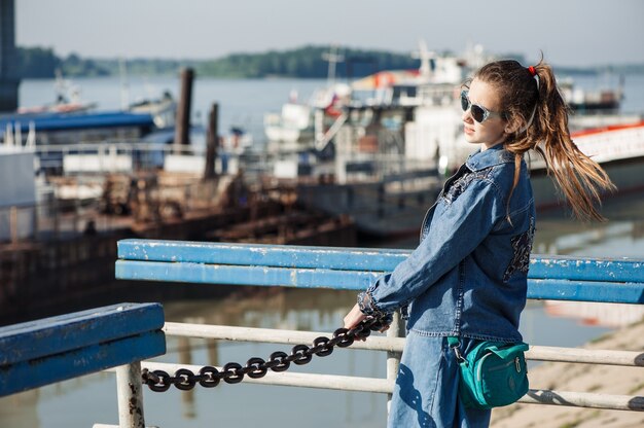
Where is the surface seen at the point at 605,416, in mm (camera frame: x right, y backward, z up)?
(2068, -7523, -1475)

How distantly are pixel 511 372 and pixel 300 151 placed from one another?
4147 cm

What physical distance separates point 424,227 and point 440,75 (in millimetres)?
53990

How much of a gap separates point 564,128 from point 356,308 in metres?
0.82

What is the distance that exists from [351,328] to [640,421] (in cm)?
434

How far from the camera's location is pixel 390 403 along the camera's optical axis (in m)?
3.35

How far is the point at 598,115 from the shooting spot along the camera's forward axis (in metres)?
66.1

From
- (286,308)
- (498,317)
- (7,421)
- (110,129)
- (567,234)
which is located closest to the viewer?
(498,317)

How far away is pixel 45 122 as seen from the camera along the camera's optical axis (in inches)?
1693

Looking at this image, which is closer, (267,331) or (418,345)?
(418,345)

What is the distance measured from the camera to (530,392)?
3641 mm

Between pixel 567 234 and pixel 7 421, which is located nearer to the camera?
pixel 7 421

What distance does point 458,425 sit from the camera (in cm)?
299

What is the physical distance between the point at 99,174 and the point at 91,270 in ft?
39.4

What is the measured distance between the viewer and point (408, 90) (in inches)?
2098

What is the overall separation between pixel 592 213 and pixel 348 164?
32.6m

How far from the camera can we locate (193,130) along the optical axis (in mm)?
56000

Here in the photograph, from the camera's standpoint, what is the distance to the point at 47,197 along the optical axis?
26875mm

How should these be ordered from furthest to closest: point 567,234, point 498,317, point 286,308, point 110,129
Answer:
point 110,129, point 567,234, point 286,308, point 498,317

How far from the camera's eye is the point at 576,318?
1934 cm

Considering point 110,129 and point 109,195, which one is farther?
point 110,129

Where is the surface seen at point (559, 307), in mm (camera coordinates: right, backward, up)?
(4664, -20281, -1831)

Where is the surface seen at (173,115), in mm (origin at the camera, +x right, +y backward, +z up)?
(-8763, -60781, 5792)
